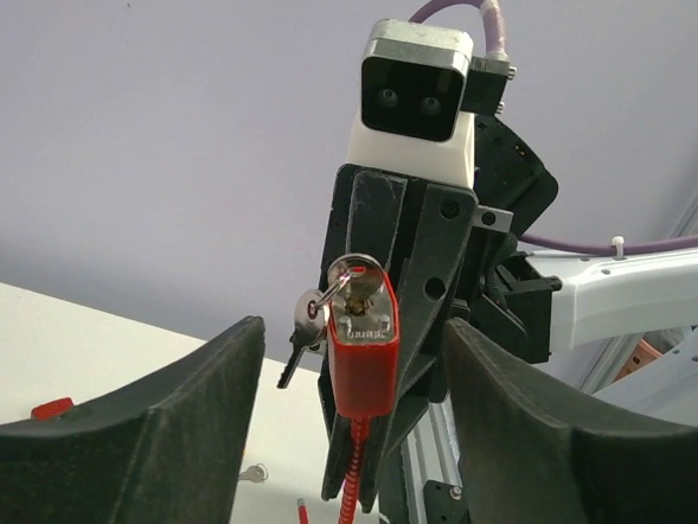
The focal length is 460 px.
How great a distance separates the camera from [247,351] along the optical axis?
133 mm

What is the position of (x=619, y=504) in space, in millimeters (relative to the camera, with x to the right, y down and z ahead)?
(34, 30, 55)

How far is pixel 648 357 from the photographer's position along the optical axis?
0.690 metres

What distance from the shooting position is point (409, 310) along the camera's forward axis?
0.573ft

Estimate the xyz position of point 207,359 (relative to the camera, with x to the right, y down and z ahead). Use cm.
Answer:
(-3.2, 2.2, 10.5)

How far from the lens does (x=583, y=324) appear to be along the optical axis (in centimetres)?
29.6

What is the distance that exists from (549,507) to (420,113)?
0.488 ft

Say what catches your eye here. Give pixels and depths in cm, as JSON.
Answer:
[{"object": "loose key", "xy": [255, 473], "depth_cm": 47.0}]

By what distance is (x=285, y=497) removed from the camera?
0.457m

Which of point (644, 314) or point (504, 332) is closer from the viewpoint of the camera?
point (504, 332)

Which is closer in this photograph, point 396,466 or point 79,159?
point 396,466

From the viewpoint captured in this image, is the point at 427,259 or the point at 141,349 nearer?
the point at 427,259

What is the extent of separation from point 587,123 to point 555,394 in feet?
1.947

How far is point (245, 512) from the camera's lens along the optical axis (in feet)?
1.407

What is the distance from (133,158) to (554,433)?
65.2 centimetres

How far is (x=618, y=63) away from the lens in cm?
54.6

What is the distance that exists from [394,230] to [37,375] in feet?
1.617

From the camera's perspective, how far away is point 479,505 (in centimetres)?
10.9
